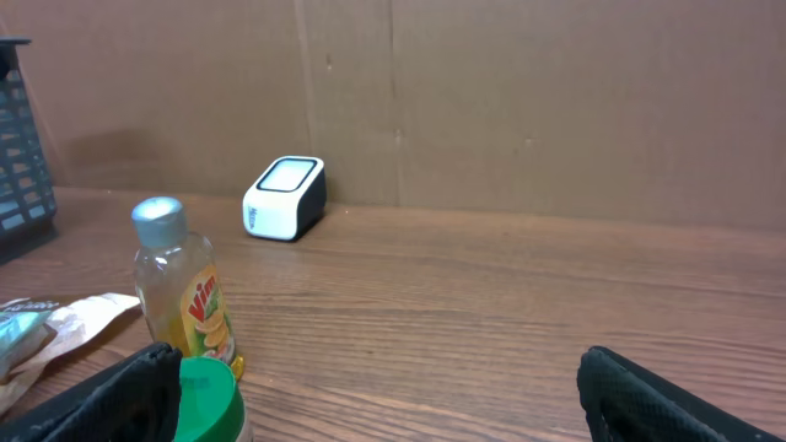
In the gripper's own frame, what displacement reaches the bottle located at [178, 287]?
14.7 centimeters left, 8.6 centimeters down, 15.7 centimeters forward
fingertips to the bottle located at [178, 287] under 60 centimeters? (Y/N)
Y
